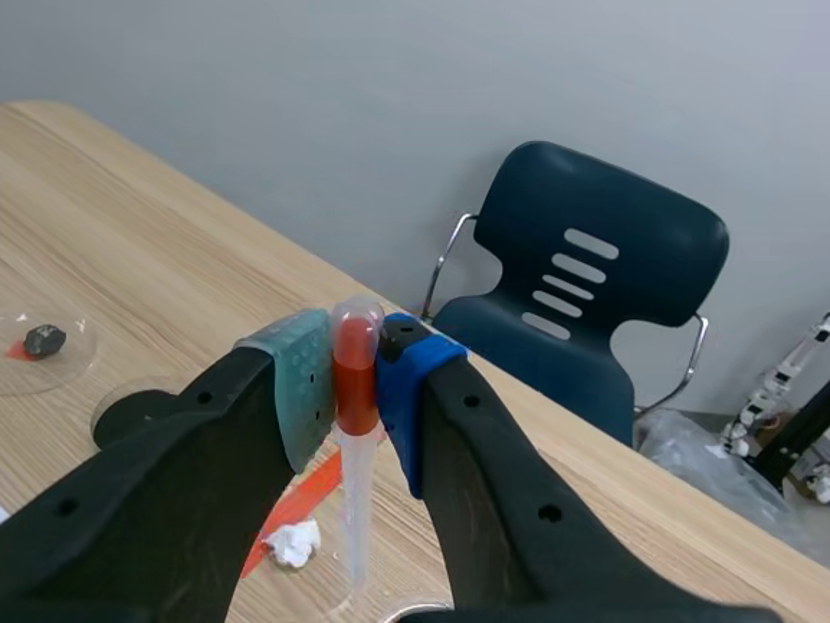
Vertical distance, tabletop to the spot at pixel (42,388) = 0.000 meters.
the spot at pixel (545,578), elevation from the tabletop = 0.293 meters.
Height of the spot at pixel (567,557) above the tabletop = 0.294 meters.
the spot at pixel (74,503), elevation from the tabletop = 0.283 meters.
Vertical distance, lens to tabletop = 0.340 meters.
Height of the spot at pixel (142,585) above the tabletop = 0.274 meters.
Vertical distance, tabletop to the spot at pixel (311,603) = 0.000 meters.
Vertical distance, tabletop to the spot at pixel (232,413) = 0.279 meters.
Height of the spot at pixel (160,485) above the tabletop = 0.282 meters.
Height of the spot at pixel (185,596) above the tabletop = 0.265 meters.
